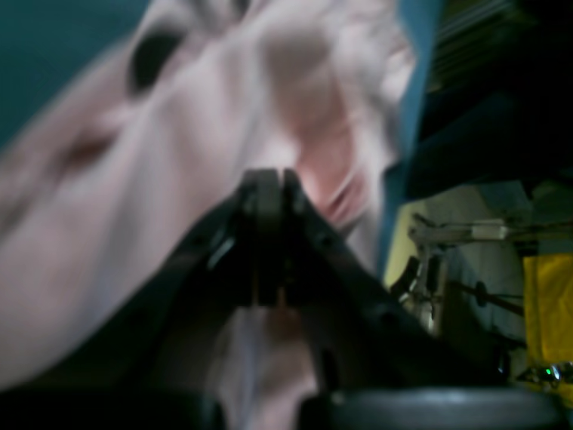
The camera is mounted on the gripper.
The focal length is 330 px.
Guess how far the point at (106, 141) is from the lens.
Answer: 12.2 cm
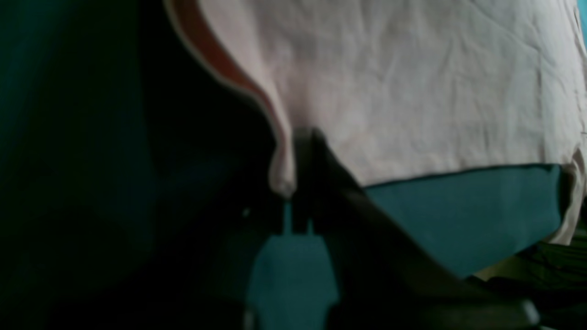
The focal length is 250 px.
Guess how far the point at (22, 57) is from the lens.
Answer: 7.4 cm
